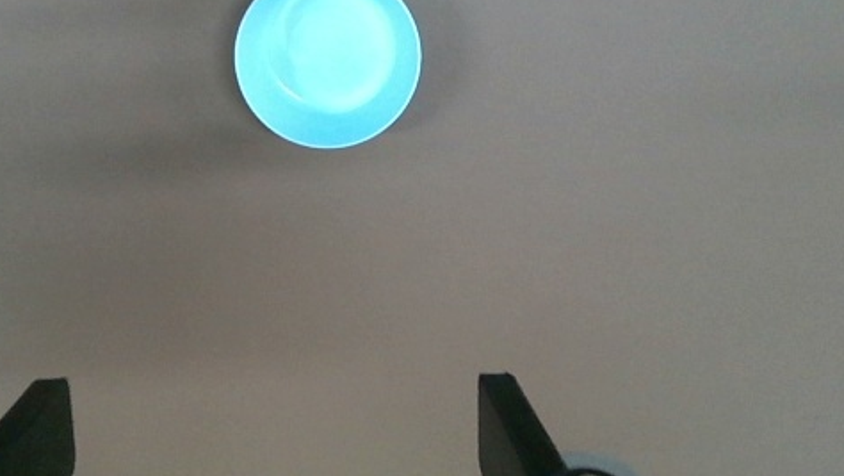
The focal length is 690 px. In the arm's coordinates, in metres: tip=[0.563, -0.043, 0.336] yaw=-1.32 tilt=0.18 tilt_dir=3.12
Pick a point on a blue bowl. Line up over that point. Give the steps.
Blue bowl: at (330, 56)
Where the gripper would land: (324, 80)
Offset right in the picture ≈ 0.003 m
Offset up in the picture ≈ 0.018 m
Picture right, in the arm's axes = (cos(yaw), sin(yaw)) = (cos(-1.32), sin(-1.32)) = (0.248, -0.969)
Picture up, in the arm's axes = (-sin(yaw), cos(yaw)) = (0.969, 0.248)
Move = offset right × picture right + offset up × picture up = 0.003 × (0.248, -0.969) + 0.018 × (0.969, 0.248) = (0.018, 0.002) m
Target = tip + move = (0.563, -0.043) + (0.018, 0.002) = (0.581, -0.041) m
Length of the move = √(0.018² + 0.002²) = 0.018 m
Lined up before moving (within 0.02 m)? 0.018 < 0.02, so yes
